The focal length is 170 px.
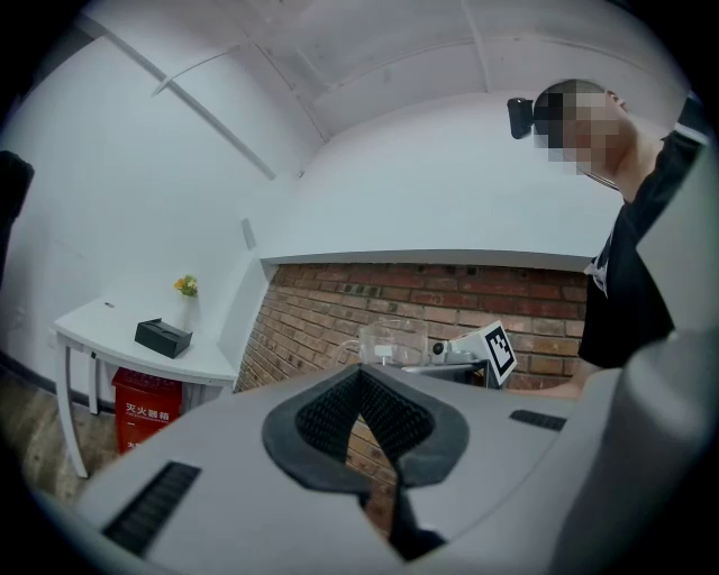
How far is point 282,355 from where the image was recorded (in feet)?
2.74

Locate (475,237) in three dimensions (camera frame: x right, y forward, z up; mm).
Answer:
(360, 451, 148)

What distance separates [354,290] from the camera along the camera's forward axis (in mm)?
769

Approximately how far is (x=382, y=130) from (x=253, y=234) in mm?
1312

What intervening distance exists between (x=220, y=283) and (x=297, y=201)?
0.83m

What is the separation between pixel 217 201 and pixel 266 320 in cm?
92.2

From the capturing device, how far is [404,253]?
57.7 centimetres

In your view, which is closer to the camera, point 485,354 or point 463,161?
point 485,354

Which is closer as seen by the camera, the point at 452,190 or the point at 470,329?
the point at 470,329

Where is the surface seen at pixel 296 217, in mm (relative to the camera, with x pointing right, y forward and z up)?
(-425, 1063, 463)

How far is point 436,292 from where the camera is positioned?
22.84 inches

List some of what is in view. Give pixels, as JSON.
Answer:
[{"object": "cup", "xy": [390, 343]}]

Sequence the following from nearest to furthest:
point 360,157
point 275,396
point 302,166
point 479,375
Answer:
point 275,396 → point 479,375 → point 360,157 → point 302,166

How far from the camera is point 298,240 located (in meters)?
0.92

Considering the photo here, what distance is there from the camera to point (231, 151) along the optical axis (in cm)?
90.7

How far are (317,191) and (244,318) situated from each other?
1.03 meters

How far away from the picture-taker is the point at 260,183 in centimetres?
116.2

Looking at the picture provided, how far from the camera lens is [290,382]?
7.9 centimetres
